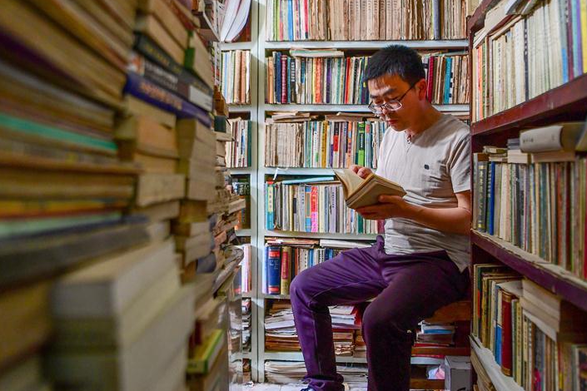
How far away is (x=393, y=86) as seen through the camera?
176 cm

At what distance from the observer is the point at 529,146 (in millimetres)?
967

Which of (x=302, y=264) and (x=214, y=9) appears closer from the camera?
(x=214, y=9)

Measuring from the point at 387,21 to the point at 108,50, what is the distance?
6.10 ft

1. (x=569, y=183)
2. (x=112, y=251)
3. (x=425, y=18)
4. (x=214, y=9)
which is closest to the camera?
(x=112, y=251)

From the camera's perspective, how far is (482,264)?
5.04 feet

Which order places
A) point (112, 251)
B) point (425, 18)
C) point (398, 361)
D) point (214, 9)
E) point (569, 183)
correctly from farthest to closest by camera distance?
point (425, 18) → point (398, 361) → point (214, 9) → point (569, 183) → point (112, 251)

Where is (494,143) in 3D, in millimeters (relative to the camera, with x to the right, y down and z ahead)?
(702, -181, 1573)

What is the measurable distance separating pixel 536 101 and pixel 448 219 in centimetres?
68

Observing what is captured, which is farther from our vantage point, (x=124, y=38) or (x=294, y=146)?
(x=294, y=146)

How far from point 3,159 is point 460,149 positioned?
5.00ft

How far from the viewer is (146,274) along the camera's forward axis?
483 millimetres

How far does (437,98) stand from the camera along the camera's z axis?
2146 millimetres

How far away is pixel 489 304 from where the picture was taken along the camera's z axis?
1.39 m

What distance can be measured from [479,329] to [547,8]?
997 millimetres

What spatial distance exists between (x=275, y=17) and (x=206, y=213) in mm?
1603

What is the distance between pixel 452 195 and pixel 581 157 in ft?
2.88

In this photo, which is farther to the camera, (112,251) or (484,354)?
(484,354)

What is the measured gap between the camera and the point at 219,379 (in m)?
0.91

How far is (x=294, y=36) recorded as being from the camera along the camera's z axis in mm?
2227

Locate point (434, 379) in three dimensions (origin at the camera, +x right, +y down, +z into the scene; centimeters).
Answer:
(58, 76, 188)

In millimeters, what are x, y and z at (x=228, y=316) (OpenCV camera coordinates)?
(-161, 302, 1148)

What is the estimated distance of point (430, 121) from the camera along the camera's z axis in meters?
1.82
